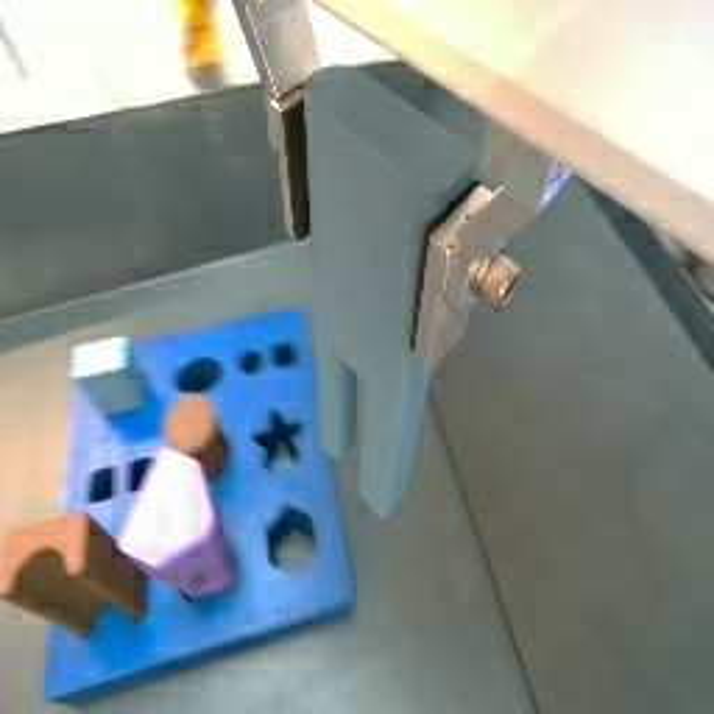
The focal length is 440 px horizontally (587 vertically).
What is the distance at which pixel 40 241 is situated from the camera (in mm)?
475

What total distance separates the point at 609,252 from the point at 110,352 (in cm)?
42.8

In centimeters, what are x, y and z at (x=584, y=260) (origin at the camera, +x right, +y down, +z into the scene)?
(20.5, -6.3, 37.6)

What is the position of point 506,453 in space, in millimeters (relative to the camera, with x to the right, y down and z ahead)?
(145, 66, 399)

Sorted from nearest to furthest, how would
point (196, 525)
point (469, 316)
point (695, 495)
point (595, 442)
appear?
point (196, 525) → point (695, 495) → point (595, 442) → point (469, 316)

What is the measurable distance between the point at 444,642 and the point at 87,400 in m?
0.365

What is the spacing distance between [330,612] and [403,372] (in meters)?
0.245

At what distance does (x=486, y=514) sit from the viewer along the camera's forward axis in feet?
1.323

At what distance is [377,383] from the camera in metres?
0.166

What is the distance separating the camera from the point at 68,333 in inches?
19.69

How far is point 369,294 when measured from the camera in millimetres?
143

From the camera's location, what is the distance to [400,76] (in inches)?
19.80

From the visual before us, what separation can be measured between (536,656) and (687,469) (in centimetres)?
15.8

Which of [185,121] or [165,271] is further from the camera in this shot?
[165,271]

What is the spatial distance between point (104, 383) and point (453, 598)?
33.8 centimetres

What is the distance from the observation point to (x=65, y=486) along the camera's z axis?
37.1 centimetres

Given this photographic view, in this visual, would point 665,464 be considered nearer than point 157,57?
Yes

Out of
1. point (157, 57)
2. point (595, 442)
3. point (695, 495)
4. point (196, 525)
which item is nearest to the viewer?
point (196, 525)

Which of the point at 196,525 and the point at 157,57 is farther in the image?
the point at 157,57

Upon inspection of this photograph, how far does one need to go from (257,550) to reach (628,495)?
28.9cm

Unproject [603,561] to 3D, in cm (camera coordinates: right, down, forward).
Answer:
(19.4, 11.8, 32.9)

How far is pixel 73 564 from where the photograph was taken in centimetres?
24.8

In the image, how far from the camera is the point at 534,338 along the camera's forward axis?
39.7 cm
